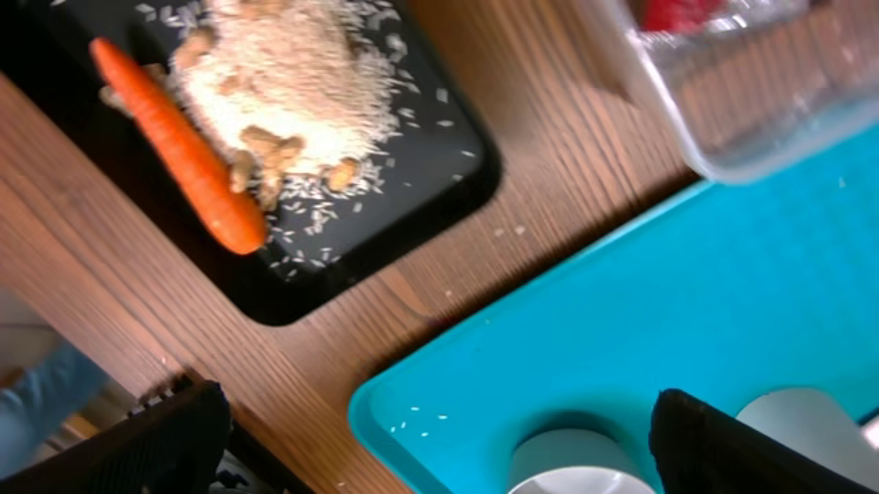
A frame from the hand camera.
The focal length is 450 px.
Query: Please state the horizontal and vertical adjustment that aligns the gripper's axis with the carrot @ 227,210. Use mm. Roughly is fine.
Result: 125 millimetres left; 23 millimetres down
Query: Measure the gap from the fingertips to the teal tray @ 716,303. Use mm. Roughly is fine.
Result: 272 millimetres
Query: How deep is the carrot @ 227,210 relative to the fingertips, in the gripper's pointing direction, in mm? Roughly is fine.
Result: 172 millimetres
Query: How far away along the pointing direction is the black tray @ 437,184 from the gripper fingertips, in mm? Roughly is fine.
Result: 192 millimetres
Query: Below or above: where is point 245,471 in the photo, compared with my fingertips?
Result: below
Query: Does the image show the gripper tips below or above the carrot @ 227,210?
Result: below
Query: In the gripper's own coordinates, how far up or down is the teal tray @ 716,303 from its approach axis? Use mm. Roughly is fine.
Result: 91 millimetres down
